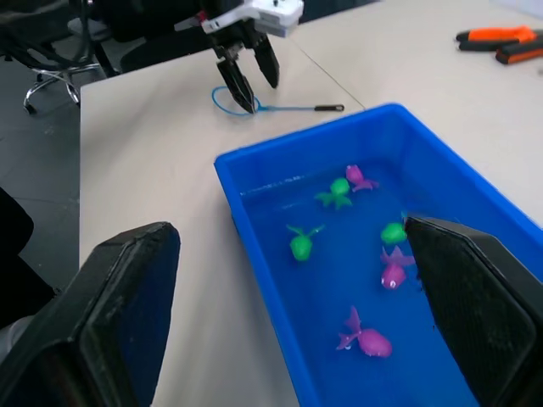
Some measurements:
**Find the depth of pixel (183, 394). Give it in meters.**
It's about 0.237 m away.

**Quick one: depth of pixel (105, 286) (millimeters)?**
About 60 mm from the camera.

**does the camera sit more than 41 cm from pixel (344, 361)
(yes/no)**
No

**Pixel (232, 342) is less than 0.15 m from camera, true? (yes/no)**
No

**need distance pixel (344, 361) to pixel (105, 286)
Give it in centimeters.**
Estimated: 21.0 cm.

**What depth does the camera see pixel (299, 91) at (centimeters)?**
The depth is 48.5 cm.

